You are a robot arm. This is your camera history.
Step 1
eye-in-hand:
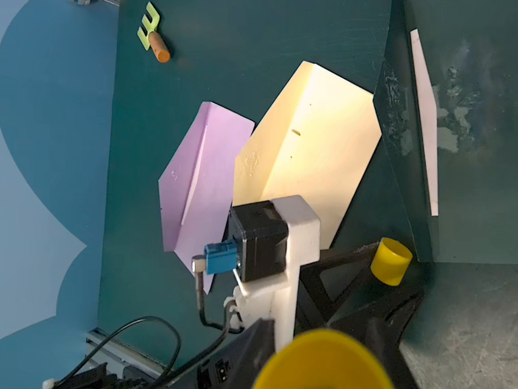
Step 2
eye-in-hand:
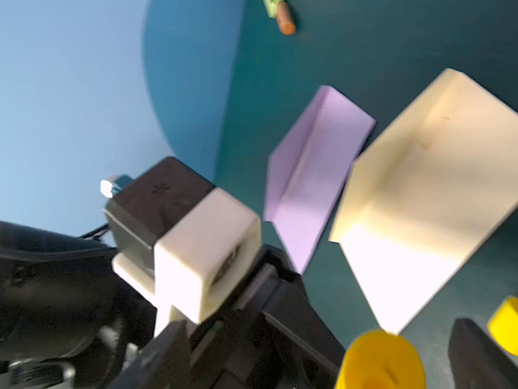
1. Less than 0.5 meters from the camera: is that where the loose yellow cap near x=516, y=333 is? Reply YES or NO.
YES
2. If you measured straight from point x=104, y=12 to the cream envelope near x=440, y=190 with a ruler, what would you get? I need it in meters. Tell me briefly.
Roughly 0.716 meters.
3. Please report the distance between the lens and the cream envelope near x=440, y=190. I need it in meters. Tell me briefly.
0.294 meters from the camera.
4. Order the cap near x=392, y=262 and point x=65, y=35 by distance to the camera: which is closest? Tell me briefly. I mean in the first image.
Closer: the cap near x=392, y=262
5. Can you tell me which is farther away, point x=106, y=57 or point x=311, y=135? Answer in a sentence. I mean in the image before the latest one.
Point x=106, y=57 is farther.
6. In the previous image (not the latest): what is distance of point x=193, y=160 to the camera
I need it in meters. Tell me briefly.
About 0.528 meters from the camera.
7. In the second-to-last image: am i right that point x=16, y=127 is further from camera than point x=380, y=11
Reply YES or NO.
YES
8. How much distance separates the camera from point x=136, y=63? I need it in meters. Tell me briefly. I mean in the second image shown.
Roughly 0.741 meters from the viewpoint.
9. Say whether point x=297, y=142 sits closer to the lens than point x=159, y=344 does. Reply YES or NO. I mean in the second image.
NO
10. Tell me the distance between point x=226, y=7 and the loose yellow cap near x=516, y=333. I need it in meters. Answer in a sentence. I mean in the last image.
They're about 0.805 meters apart.
